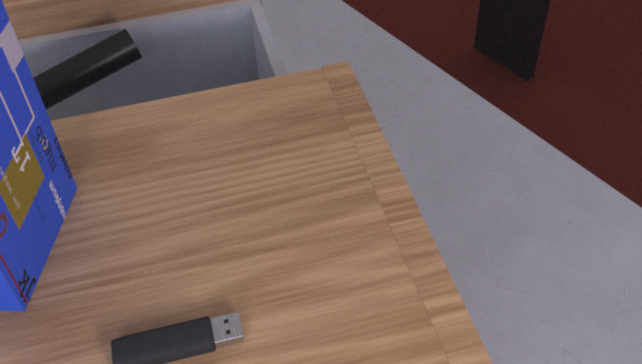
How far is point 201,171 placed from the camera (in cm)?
37.7

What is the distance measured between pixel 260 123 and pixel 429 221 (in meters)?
0.443

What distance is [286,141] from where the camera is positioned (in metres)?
0.390

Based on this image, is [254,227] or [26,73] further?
[254,227]

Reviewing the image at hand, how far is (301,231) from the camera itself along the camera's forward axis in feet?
1.142

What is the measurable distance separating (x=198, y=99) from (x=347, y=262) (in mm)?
139

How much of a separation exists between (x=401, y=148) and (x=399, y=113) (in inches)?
2.43

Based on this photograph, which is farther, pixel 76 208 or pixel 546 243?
pixel 546 243

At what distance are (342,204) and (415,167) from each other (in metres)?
0.517

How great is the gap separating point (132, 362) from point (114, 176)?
11.3 centimetres

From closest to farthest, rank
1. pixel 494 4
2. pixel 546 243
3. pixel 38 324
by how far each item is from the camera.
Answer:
pixel 38 324 → pixel 546 243 → pixel 494 4

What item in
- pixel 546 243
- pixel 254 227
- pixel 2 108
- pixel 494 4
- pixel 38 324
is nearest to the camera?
pixel 2 108

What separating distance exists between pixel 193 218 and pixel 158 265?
0.030 meters

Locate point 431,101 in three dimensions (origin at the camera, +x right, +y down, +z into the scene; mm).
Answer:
(138, -100, 943)

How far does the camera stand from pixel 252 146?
388mm

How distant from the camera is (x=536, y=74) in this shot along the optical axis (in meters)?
2.372

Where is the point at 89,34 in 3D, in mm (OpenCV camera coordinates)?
(-167, -106, 542)

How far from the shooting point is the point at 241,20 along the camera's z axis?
0.567 metres

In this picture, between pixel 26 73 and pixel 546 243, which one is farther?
pixel 546 243

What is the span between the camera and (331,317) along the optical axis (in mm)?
316

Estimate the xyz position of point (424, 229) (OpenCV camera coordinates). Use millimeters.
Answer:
(48, 22, 346)

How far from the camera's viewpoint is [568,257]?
77.1 cm

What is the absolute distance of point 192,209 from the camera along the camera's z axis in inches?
14.16
